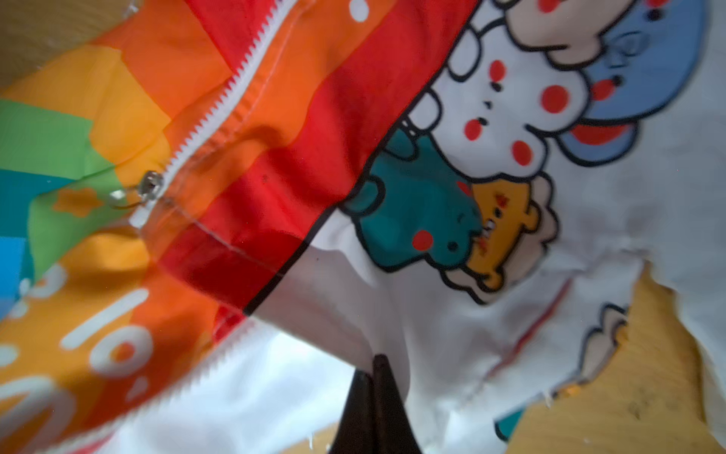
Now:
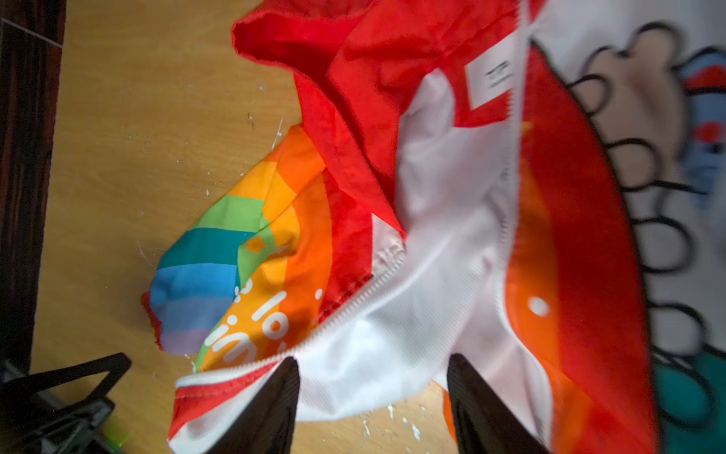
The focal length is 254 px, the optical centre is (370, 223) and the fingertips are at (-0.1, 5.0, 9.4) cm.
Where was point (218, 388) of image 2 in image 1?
out of view
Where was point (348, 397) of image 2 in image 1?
[261, 434]
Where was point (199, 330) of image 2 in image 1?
out of view
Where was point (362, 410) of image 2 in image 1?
[280, 446]
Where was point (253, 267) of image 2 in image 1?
[69, 242]
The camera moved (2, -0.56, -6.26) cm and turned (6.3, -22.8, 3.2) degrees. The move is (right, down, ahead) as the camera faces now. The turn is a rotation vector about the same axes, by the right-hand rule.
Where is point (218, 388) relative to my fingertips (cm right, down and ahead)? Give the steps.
Match in image 1: out of view, so can't triangulate
Estimated depth ~ 18.0 cm
Right of the camera ~ -10.8 cm
Down from the camera ~ 11.0 cm
From the fingertips = (right, down, depth) - fingertips = (-10.8, 11.0, 18.0) - (-0.1, 5.0, 9.4) = (-10.7, 6.0, 8.6) cm
Would closing now pinch that exact spot? no
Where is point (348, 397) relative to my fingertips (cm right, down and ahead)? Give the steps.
Match in image 1: (261, 434)
Lens distortion: small
Corrected for the turn = (261, 434) rotated by (-6.3, 22.8, -3.2) degrees = (376, 469)
Parallax in y = 469 - 397 = 72 px
Pixels from centre = 469 - 223 = 246 px
Depth = (focal length * move down - pixels from centre * move ahead) / parallax = (254 * (-0.56) - 246 * (-6.26)) / 72 = (-142.24 - (-1539.96)) / 72 = 1397.72 / 72 = 19.4 cm
Right of the camera ~ -1.7 cm
Down from the camera ~ 12.5 cm
From the fingertips = (right, down, depth) - fingertips = (-1.7, 12.5, 19.4) - (-0.1, 5.0, 9.4) = (-1.6, 7.5, 10.0) cm
Would closing now pinch that exact spot? no
